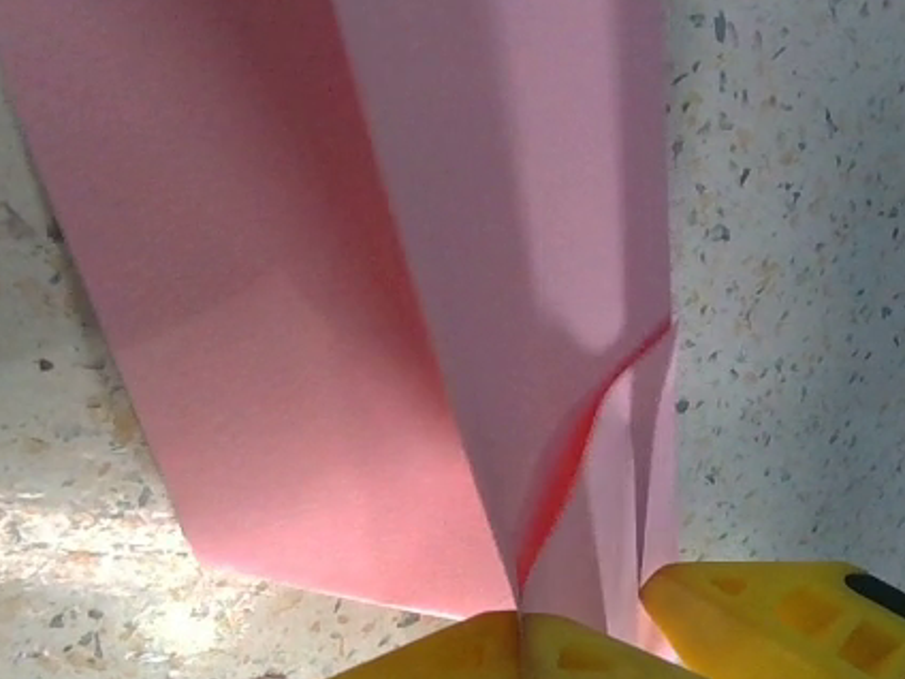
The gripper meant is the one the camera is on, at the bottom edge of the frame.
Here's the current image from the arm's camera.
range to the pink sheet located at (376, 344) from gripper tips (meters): 0.05
